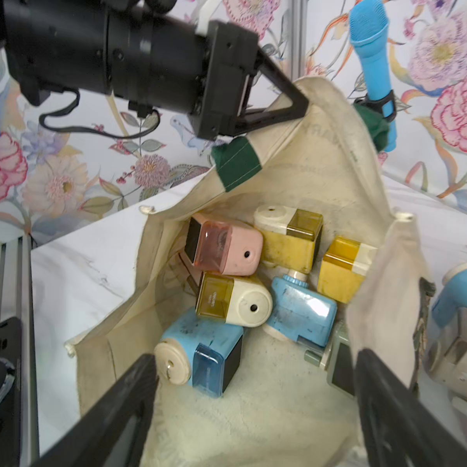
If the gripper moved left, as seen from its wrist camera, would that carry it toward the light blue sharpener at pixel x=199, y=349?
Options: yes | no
yes

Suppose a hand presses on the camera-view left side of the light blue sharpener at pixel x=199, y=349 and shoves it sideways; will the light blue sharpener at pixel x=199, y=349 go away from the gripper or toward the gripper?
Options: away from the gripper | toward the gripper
toward the gripper

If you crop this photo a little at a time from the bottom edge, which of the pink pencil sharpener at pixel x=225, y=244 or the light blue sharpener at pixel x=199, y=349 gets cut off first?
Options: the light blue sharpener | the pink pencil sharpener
the light blue sharpener

